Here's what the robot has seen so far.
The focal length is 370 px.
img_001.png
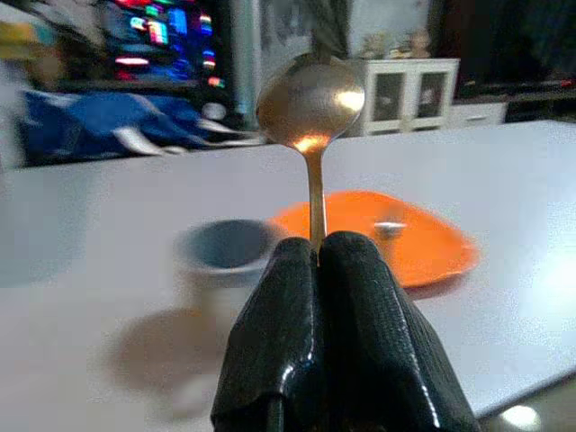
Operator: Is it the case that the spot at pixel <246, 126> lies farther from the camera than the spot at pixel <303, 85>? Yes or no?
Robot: yes
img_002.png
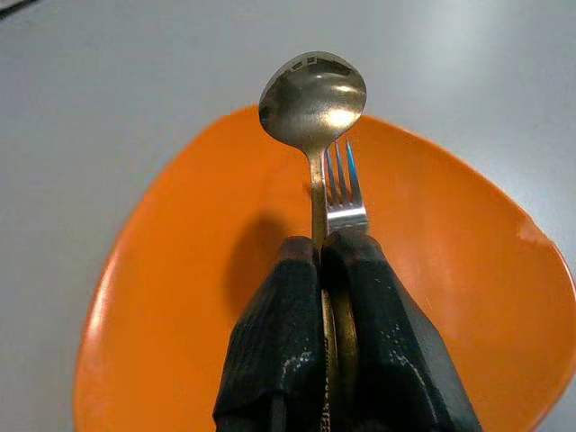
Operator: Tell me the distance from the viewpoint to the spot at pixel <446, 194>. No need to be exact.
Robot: 20 centimeters
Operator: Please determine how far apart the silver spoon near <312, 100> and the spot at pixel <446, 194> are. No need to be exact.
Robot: 10 centimeters
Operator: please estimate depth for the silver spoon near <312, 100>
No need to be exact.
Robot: 13 centimeters
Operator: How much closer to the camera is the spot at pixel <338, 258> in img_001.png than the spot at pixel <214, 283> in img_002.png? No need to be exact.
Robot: 11 centimeters
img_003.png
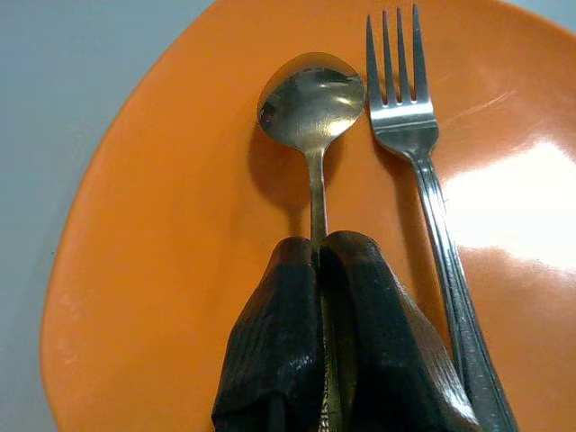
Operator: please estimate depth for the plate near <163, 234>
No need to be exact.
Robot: 13 centimeters
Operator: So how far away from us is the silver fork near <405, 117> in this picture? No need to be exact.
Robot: 13 centimeters
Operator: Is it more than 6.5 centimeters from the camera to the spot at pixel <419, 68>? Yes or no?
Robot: yes
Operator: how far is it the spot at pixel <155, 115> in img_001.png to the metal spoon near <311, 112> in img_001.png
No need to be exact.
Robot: 80 centimeters
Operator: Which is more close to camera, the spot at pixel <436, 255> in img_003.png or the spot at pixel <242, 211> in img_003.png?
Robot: the spot at pixel <436, 255> in img_003.png
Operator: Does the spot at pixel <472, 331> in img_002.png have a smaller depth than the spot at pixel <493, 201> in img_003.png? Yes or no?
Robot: no
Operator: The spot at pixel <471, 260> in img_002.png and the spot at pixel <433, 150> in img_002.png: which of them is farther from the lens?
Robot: the spot at pixel <433, 150> in img_002.png
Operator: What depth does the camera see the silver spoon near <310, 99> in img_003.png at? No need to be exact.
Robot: 13 centimeters
